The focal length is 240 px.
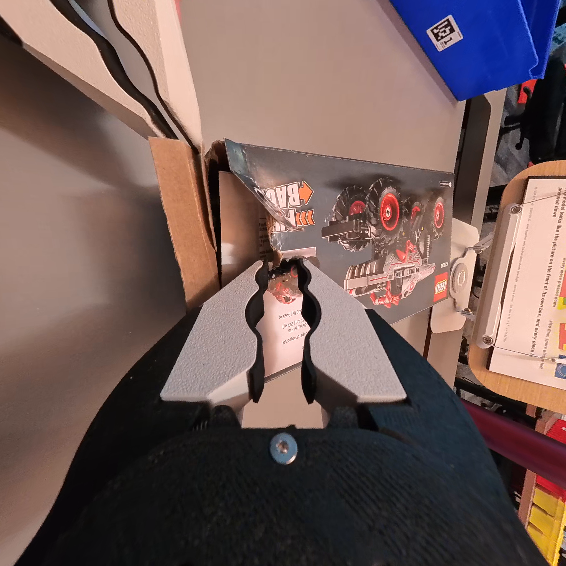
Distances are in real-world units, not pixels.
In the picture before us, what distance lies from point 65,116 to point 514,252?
0.512m

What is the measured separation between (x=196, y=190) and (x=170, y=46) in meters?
0.055

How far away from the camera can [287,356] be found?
0.514ft

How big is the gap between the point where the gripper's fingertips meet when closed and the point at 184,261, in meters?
0.062

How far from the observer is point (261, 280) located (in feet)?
0.389

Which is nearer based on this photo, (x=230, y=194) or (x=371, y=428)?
(x=371, y=428)

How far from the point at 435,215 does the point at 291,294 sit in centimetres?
18.9

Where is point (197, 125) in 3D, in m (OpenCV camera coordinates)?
(-0.043, -0.079, 0.119)

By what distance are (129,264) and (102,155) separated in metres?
0.076

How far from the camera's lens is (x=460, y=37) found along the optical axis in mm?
313

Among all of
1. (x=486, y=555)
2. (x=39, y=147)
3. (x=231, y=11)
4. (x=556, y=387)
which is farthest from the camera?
(x=556, y=387)

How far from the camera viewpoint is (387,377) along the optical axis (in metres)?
0.068

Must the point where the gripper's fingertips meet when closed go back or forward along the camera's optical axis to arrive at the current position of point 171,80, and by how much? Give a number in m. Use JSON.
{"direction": "back", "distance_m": 0.051}

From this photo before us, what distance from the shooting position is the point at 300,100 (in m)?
0.243

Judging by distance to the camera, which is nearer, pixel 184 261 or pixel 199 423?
pixel 199 423

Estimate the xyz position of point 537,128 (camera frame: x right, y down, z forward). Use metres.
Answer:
(1.680, -1.018, 1.567)

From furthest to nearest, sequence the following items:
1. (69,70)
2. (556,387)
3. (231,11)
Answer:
(556,387), (231,11), (69,70)

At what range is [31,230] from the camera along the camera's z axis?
14.9 centimetres

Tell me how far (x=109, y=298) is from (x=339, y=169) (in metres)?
0.189

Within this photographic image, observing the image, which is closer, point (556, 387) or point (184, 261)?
point (184, 261)

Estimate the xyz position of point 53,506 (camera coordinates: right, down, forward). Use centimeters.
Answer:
(-4.4, 4.2, 4.5)

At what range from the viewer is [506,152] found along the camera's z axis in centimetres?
234.5

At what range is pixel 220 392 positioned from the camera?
2.54 inches

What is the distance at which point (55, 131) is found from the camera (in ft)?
0.490

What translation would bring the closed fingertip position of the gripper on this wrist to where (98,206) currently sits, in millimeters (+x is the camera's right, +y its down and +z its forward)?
(-128, -39, 13)

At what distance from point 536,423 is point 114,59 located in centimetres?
194.0

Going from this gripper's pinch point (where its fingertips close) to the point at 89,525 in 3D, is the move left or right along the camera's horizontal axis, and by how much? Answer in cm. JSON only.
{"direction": "left", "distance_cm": 3.3}
